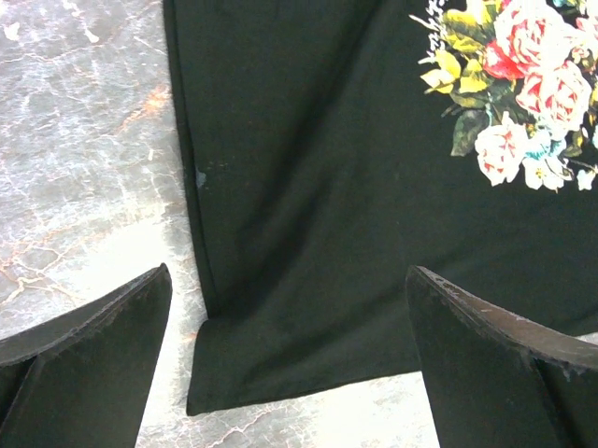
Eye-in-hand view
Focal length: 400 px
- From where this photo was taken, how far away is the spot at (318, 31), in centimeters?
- Maybe 29.5 centimeters.
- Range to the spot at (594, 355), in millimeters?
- Around 72 millimeters.
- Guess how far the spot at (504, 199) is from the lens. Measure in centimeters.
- About 35.0 centimeters from the camera.
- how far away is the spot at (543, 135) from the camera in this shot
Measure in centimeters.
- It's roughly 35.4 centimeters from the lens.
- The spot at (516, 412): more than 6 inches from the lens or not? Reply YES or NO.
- NO
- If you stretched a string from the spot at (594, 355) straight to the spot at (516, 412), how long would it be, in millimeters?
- Somewhere around 18 millimeters.
